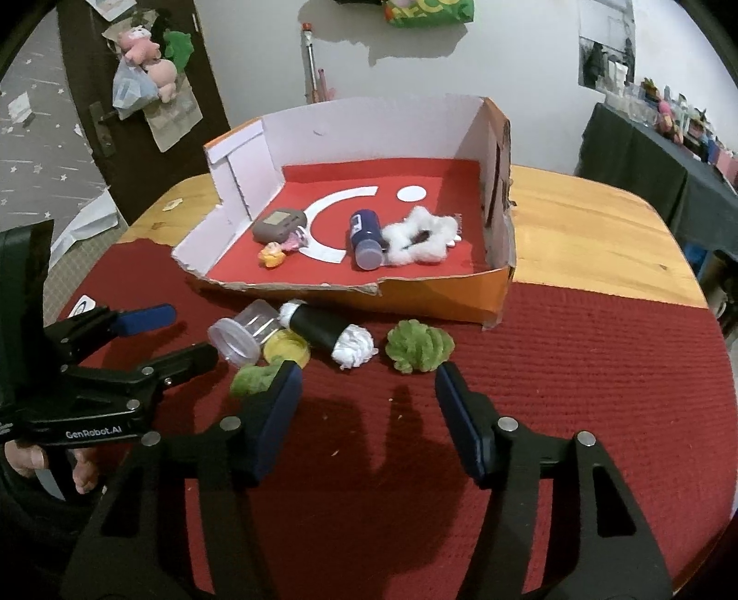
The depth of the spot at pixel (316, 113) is 11.4 inches.
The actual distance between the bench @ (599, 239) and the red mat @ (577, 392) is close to 7.5 inches.
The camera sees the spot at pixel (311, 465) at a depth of 5.4 inches.
